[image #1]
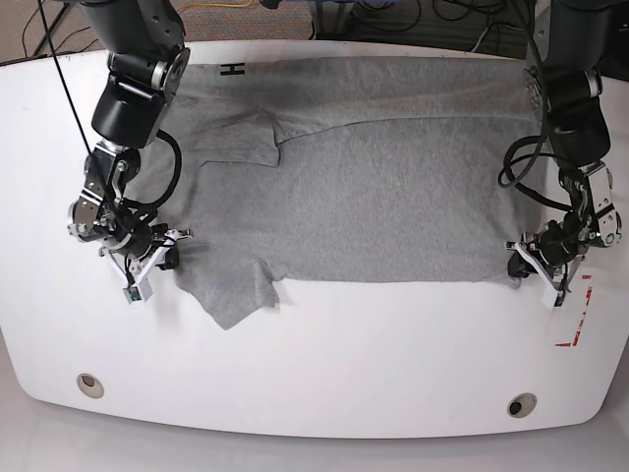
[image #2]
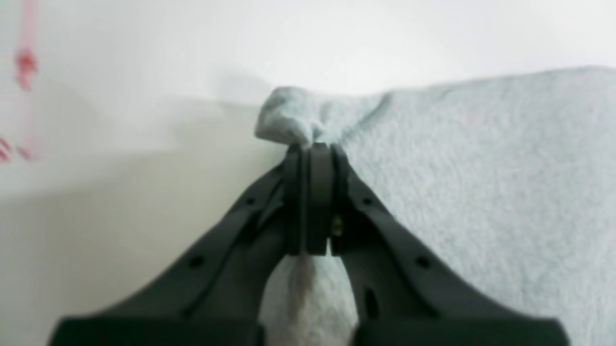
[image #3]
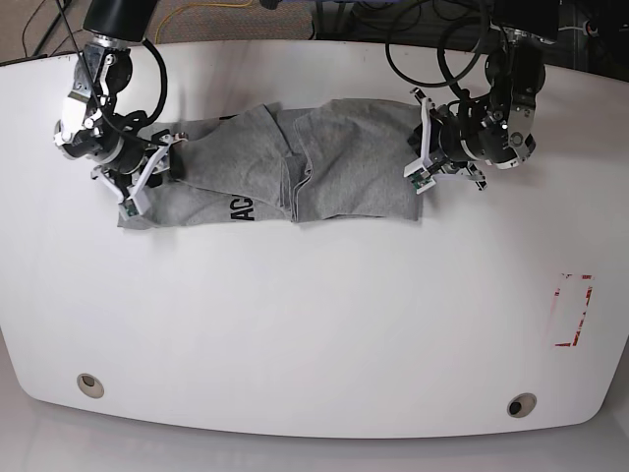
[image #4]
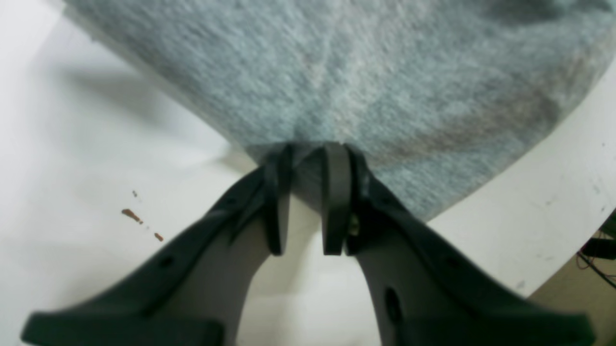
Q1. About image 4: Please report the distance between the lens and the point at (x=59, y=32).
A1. roughly 0.102 m

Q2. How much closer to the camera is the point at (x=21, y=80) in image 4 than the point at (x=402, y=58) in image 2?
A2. 0.050 m

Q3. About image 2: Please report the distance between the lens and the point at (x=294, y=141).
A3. roughly 0.116 m

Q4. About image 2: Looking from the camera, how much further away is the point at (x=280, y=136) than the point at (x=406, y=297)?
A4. roughly 0.060 m

